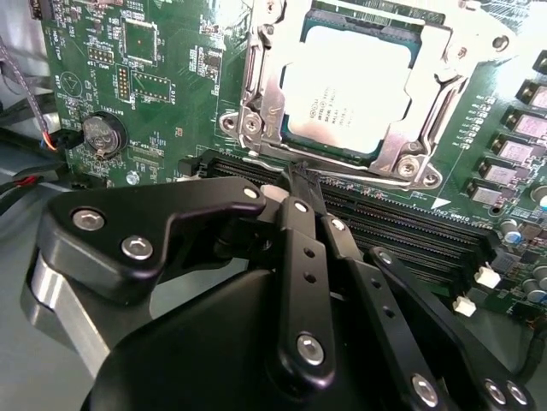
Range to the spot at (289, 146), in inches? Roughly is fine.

Around 6 inches.

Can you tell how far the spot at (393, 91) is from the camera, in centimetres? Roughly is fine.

Around 13 centimetres.

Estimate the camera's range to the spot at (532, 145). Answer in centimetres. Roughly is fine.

Around 13 centimetres.

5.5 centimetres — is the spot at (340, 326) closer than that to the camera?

No.

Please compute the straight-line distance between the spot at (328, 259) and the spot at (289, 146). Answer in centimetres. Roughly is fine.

Around 6 centimetres.

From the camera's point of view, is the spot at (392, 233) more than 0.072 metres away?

Yes.

